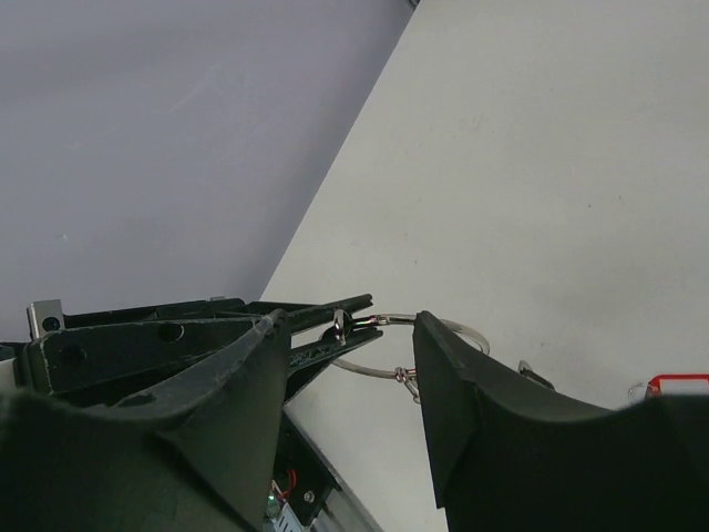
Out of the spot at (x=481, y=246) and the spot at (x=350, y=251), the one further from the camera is the spot at (x=350, y=251).
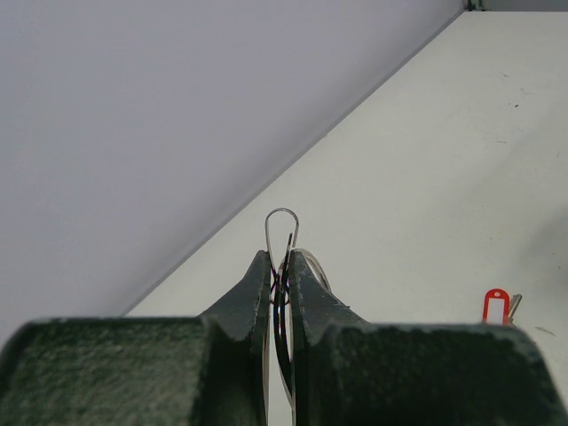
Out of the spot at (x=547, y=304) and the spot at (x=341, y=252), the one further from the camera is the spot at (x=341, y=252).
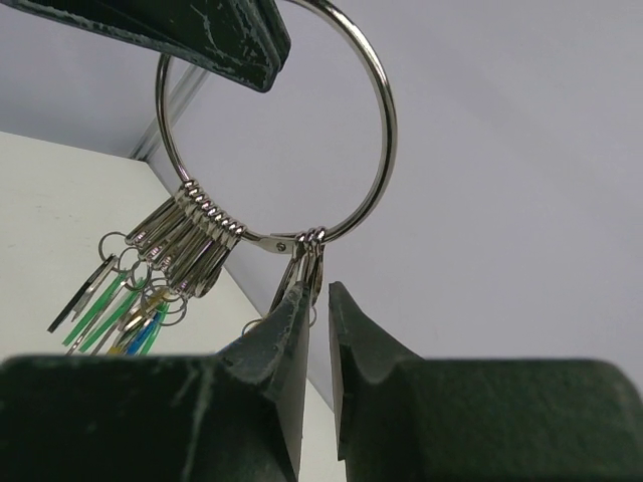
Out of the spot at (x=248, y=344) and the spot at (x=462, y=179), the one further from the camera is the spot at (x=462, y=179).
